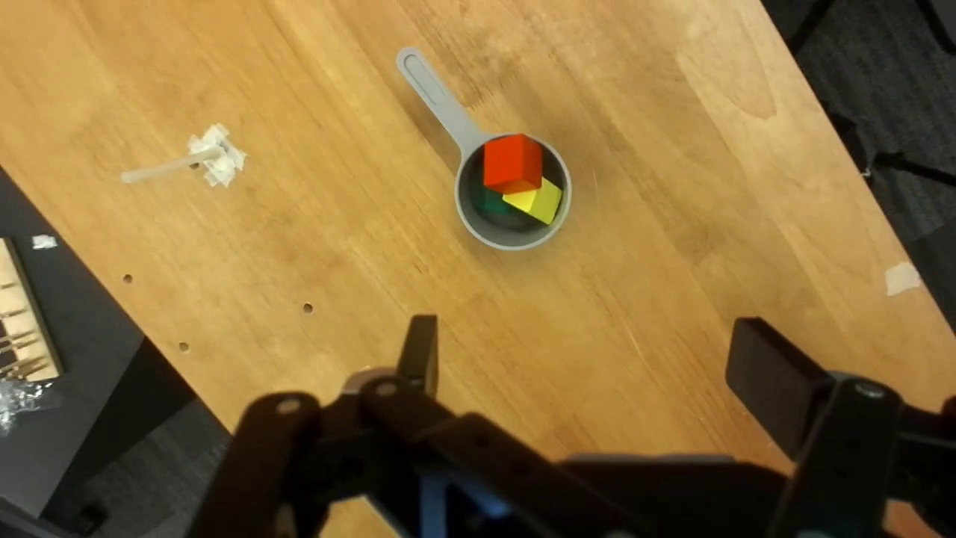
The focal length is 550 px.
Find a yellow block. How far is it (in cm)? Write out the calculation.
Position in the image: (544, 199)
Edges: (525, 212), (544, 178)
Span in the image = sqrt((544 - 525)^2 + (212 - 178)^2) = 39 px
Real span: about 2.9 cm
Depth = focal length * real span / span in the image = 550 * 2.9 / 39 = 40.9 cm
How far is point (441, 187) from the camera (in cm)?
46.6
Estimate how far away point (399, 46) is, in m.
0.442
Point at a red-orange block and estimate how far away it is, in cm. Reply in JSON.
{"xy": [511, 162], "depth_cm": 37.3}
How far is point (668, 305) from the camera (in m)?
0.474
